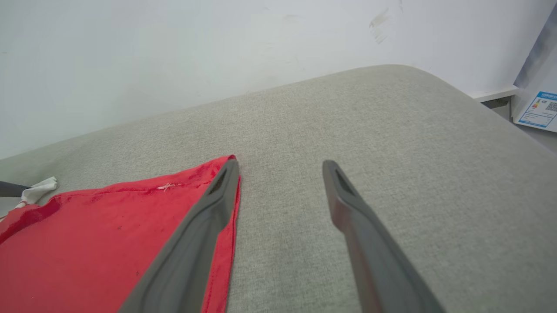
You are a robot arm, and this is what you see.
[INFO] the surface at (265, 276)-the surface at (214, 14) closer to camera: The surface at (265, 276).
[INFO] the surface at (463, 99)-the surface at (78, 25) closer to camera: The surface at (463, 99).
[INFO] the surface at (58, 87)-the surface at (279, 231) closer to camera: The surface at (279, 231).
[INFO] Euclidean the surface at (214, 14)–the pale wall near (174, 65): 15.3 cm.
[INFO] the surface at (199, 38) z distance from camera: 47.3 cm.
[INFO] lens-to-pale wall near (174, 65) distance: 50.5 cm.
[INFO] the surface at (78, 25) → the surface at (199, 38) length: 25.1 cm.
